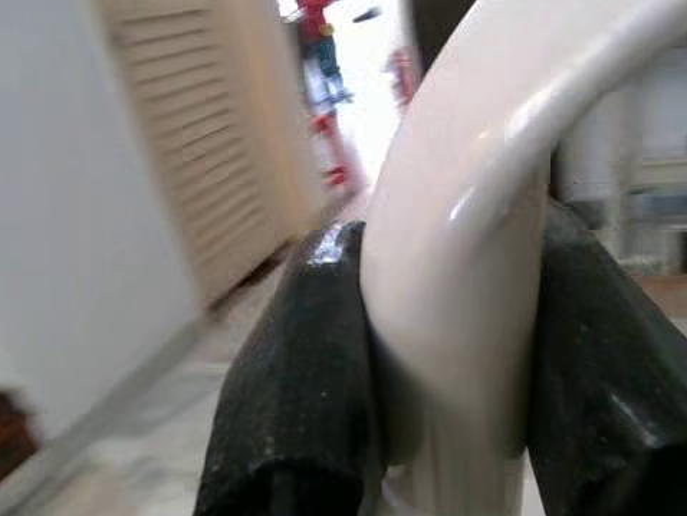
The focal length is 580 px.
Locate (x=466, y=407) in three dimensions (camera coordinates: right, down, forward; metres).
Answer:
(0.014, 0.017, 0.067)

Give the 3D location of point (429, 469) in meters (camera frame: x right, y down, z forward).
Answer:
(0.011, 0.027, 0.075)

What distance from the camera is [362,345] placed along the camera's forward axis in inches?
2.52

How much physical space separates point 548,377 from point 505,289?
0.036ft

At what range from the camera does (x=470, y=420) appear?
0.223ft

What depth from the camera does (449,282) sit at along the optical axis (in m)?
0.06

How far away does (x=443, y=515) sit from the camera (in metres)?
0.08

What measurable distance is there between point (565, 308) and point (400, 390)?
2.1 centimetres

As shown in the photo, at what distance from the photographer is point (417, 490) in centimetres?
7.9

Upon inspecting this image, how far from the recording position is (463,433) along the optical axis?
69mm

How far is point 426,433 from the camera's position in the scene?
71mm

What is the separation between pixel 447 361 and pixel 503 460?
0.02m

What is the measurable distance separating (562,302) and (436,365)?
15 mm

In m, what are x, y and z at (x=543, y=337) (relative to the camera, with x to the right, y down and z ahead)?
(0.022, 0.008, 0.062)

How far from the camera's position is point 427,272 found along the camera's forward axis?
58 millimetres

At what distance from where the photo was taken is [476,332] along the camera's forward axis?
0.198 feet
